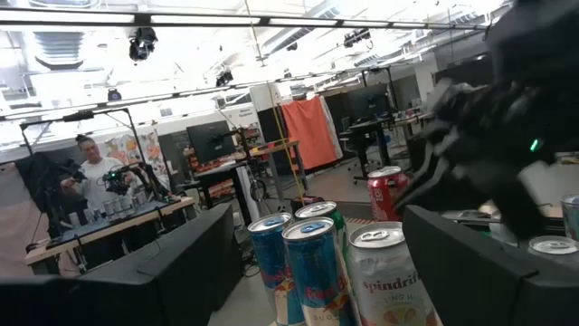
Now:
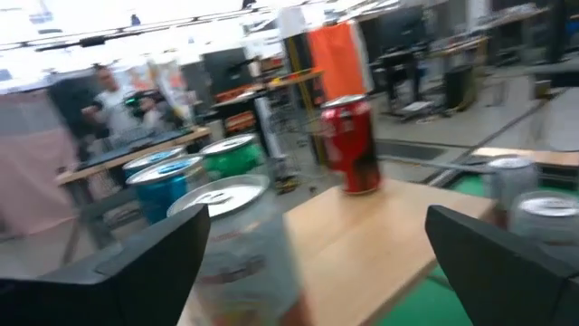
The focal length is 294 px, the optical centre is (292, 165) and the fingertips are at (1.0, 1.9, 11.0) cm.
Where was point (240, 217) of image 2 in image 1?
[401, 248]
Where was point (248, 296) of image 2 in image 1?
[409, 299]
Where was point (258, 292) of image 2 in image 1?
[415, 297]
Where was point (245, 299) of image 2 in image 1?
[407, 300]
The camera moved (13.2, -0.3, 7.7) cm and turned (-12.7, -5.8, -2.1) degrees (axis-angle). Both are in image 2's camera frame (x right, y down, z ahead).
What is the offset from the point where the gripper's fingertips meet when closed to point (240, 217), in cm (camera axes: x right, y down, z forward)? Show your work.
In image 1: (401, 248)
Lens distortion: small
With the camera's turn undone = (401, 248) rotated by (12.7, 5.8, 2.1) degrees = (429, 187)
Disparity in x = 429 - 240 = 189 px
Pixels from centre = 429 - 292 = 137 px
Depth = (focal length × move right - pixels from centre × move ahead) / disparity = (294 × 13.2 - 137 × 7.7) / 189 = (3880.8 - 1054.9) / 189 = 2825.9 / 189 = 15.0 cm
Right of the camera = (x - centre x) × depth / focal length = (240 - 292) × 15.0 / 294 = -2.7 cm
Down from the camera = (y - centre y) × depth / focal length = (217 - 165) × 15.0 / 294 = 2.7 cm
Offset = (right, down, depth) - fingertips = (-2.7, 2.7, 15.0) - (1.0, 1.9, 11.0) = (-3.7, 0.8, 4.0) cm
Would the fingertips close on that exact spot? no
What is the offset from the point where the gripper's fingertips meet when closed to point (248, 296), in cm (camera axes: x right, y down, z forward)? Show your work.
In image 1: (409, 299)
Lens distortion: small
With the camera's turn undone = (409, 299) rotated by (12.7, 5.8, 2.1) degrees = (431, 235)
Disparity in x = 431 - 248 = 183 px
Pixels from centre = 431 - 292 = 139 px
Depth = (focal length × move right - pixels from centre × move ahead) / disparity = (294 × 13.2 - 139 × 7.7) / 183 = (3880.8 - 1070.3) / 183 = 2810.5 / 183 = 15.4 cm
Right of the camera = (x - centre x) × depth / focal length = (248 - 292) × 15.4 / 294 = -2.3 cm
Down from the camera = (y - centre y) × depth / focal length = (296 - 165) × 15.4 / 294 = 6.9 cm
Offset = (right, down, depth) - fingertips = (-2.3, 6.9, 15.4) - (1.0, 1.9, 11.0) = (-3.3, 5.0, 4.4) cm
Would the fingertips close on that exact spot? no
